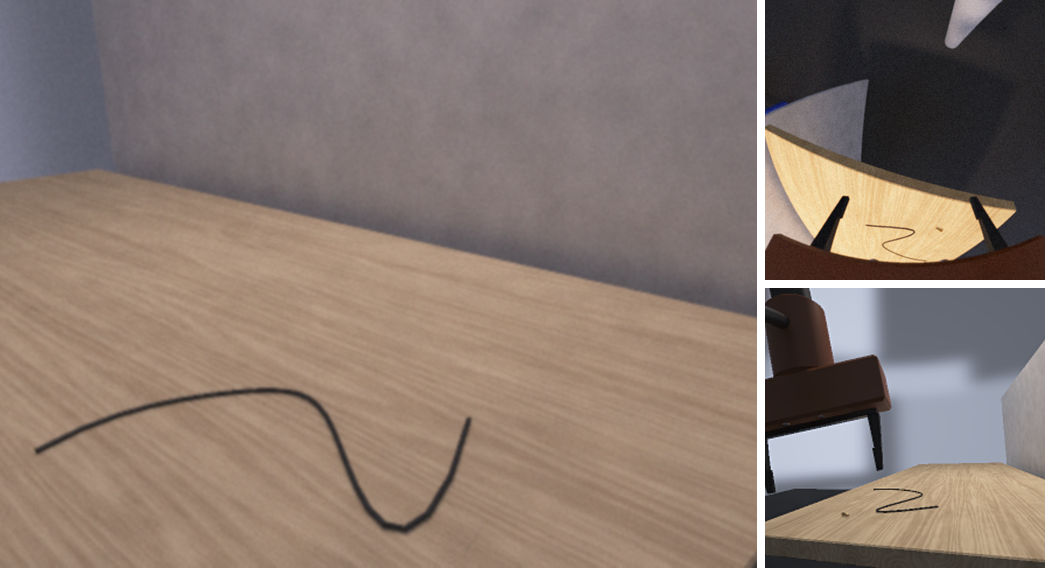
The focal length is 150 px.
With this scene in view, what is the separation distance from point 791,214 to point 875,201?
22.23 inches

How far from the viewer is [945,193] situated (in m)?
0.26

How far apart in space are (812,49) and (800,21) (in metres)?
0.38

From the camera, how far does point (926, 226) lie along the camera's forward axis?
0.30 meters

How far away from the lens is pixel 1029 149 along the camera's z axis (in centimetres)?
97.5

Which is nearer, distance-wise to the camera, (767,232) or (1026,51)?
(767,232)

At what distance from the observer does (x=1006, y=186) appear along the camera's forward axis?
3.909 ft

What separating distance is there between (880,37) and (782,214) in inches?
45.77

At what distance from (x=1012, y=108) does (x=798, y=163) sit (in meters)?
1.22

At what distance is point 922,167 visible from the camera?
1271 mm

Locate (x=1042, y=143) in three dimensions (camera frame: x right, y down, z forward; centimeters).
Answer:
(119.8, 3.1, 91.6)

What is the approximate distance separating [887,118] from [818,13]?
113.4 cm

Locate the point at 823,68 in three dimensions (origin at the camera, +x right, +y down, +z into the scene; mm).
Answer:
(-689, -600, 1027)

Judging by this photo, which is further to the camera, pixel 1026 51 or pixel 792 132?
pixel 1026 51

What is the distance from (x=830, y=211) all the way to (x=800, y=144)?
8.93 inches

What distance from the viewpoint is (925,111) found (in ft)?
3.41

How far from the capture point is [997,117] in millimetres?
937

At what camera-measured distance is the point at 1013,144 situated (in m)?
0.99

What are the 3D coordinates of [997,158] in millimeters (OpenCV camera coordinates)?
(772, 151, 1081)

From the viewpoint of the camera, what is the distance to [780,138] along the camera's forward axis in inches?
11.02
